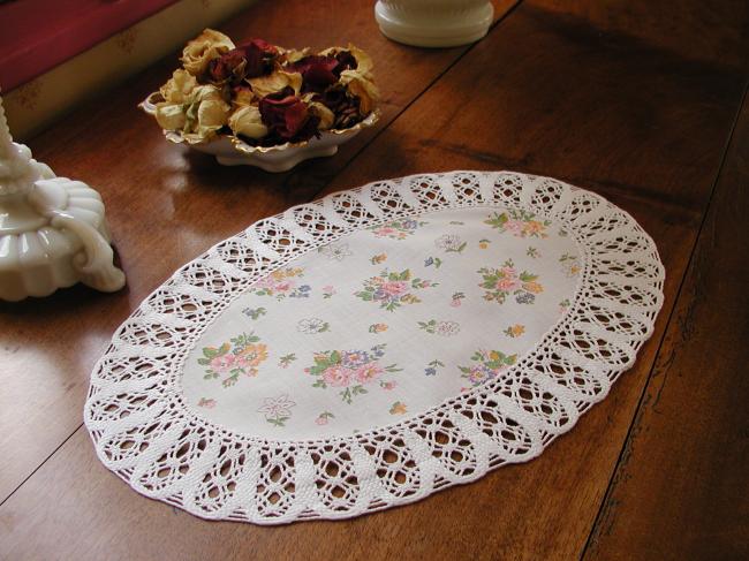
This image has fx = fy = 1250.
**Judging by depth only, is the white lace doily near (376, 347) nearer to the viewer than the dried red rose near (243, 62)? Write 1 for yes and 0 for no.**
1

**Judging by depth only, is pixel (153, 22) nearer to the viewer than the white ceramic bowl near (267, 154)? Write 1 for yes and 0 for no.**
0

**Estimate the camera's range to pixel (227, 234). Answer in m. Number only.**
0.982

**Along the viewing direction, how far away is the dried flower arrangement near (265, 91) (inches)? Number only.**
40.4

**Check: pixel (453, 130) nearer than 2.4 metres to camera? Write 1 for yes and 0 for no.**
1

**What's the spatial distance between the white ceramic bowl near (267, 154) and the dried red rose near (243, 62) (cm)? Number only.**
8.2

